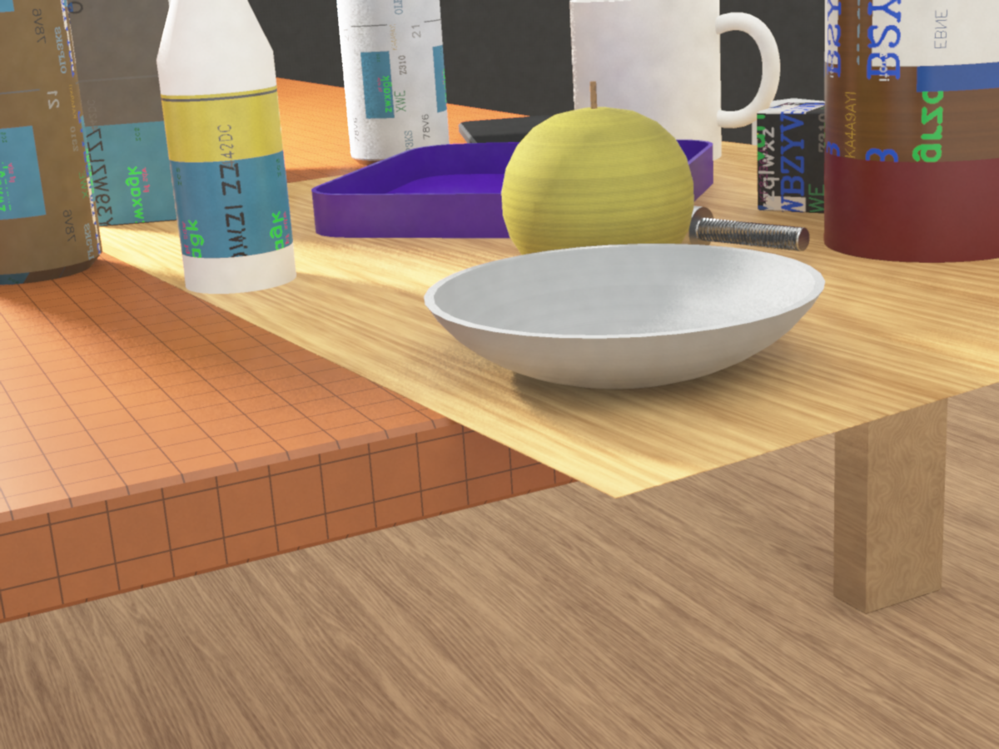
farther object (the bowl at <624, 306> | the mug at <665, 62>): The mug
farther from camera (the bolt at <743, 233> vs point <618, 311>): The bolt at <743, 233>
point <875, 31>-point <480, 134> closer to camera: Point <875, 31>
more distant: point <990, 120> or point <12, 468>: Point <990, 120>
